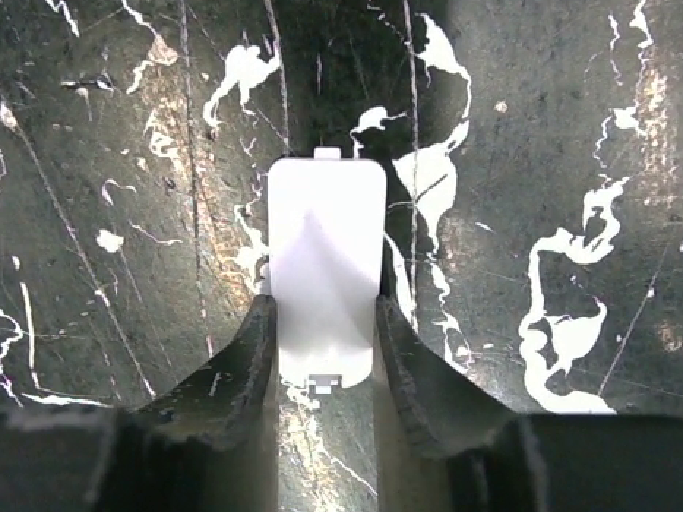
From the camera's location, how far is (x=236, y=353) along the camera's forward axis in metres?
0.105

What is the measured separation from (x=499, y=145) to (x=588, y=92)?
0.86 inches

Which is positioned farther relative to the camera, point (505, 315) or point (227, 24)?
point (505, 315)

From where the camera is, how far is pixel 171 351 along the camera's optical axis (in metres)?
0.160

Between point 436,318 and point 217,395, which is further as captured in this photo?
point 436,318

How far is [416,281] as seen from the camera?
14.8cm

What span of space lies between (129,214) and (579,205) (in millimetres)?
109

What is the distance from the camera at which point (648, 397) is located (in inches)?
6.54

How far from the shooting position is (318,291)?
14.1cm

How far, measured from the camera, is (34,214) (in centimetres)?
14.0

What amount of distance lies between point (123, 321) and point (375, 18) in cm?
10.1

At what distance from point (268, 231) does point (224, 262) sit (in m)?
0.015

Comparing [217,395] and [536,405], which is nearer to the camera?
[217,395]

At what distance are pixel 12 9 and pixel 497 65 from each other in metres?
0.103

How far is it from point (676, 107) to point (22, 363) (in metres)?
0.181

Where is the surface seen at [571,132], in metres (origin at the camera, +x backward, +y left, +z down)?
(-0.129, -0.052, -0.028)

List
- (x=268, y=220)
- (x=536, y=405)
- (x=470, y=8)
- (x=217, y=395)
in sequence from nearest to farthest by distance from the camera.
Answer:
1. (x=217, y=395)
2. (x=470, y=8)
3. (x=268, y=220)
4. (x=536, y=405)

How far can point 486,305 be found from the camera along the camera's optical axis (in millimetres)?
151

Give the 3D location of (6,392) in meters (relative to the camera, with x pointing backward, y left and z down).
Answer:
(-0.167, 0.098, 0.040)

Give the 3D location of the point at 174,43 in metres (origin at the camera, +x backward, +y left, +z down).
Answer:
(-0.120, 0.035, -0.045)

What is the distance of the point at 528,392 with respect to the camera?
0.166 meters

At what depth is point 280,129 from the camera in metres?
0.129

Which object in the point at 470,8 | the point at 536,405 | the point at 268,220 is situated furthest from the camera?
the point at 536,405
